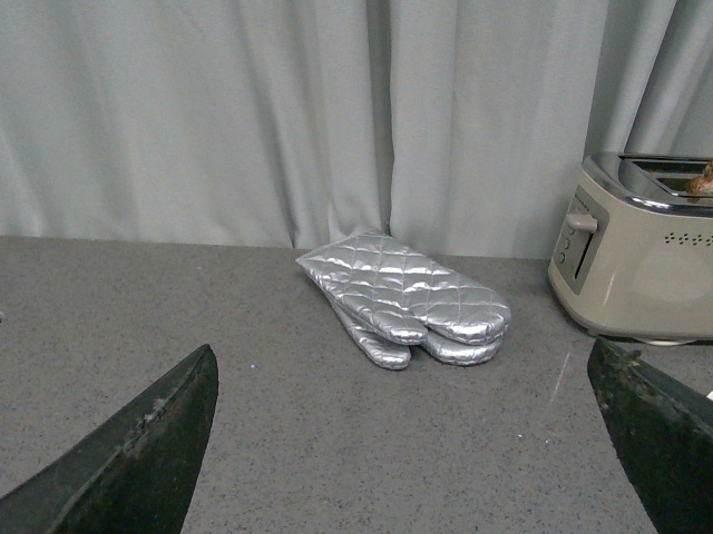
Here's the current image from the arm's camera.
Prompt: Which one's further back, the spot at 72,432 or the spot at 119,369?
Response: the spot at 119,369

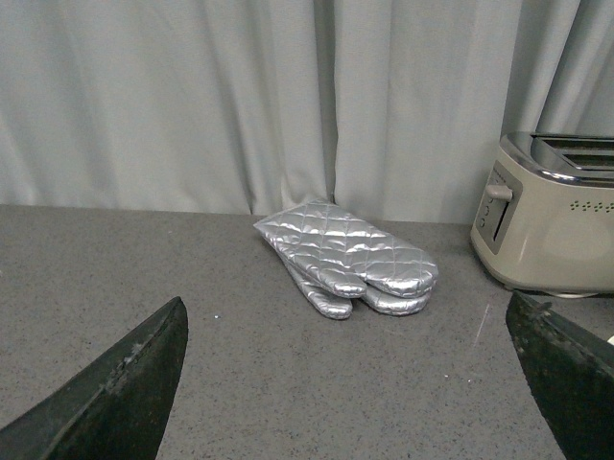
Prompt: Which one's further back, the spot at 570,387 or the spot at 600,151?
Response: the spot at 600,151

